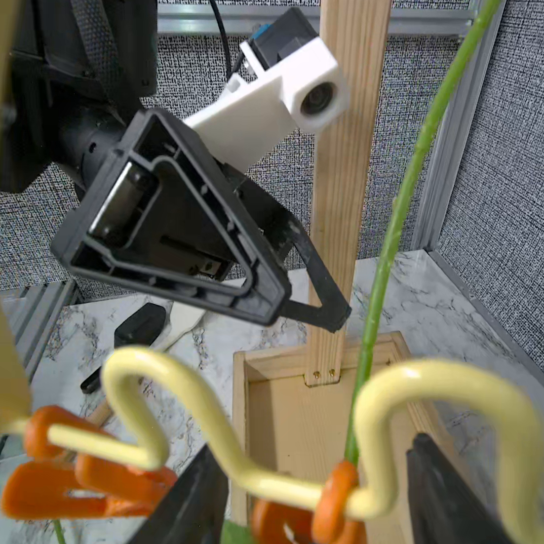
The straight-line distance between the gripper tips and the green stem at pixel (58, 532) is 406mm.
Relative to the gripper, the wooden post is on the right.
Relative to the camera, the wooden post sits at a depth of 226mm.
Relative to where the jaws point in the wrist view, the wooden post is 138mm up.
